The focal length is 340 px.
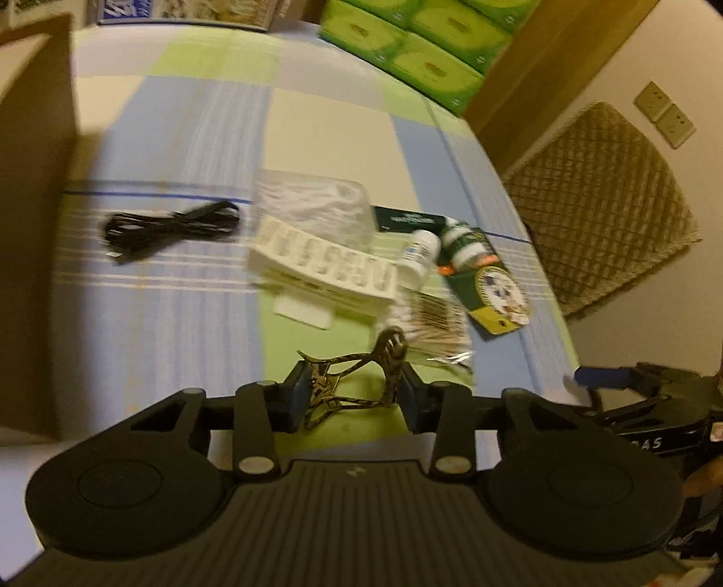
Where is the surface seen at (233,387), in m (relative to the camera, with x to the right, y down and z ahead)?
(-0.067, 0.055, 0.171)

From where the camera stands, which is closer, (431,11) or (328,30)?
(431,11)

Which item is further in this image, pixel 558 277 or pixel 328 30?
pixel 558 277

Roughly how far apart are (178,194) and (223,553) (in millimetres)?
234

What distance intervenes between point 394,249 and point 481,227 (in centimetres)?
12.9

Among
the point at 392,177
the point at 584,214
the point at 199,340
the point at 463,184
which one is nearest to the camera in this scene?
the point at 199,340

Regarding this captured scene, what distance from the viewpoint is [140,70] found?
258mm

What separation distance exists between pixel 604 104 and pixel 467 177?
0.599 metres

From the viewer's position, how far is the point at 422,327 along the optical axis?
7.99 inches

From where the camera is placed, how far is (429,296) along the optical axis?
220 millimetres

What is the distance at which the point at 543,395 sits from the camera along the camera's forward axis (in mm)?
259

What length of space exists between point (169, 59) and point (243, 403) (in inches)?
15.93

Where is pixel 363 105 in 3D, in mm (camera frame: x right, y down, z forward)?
(9, -219, 368)

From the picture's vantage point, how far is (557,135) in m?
0.697

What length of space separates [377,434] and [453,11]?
0.499 m

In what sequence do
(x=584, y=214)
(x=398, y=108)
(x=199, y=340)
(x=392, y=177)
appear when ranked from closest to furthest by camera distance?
(x=199, y=340)
(x=392, y=177)
(x=398, y=108)
(x=584, y=214)

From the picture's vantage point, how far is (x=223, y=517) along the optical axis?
1.73 inches

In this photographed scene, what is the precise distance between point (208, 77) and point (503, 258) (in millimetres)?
376

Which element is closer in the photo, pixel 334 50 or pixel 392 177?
pixel 392 177

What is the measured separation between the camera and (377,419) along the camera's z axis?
194mm

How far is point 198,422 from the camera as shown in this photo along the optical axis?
0.077m

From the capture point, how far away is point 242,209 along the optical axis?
0.230 m

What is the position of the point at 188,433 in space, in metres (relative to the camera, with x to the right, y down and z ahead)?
(-0.040, 0.035, 0.068)
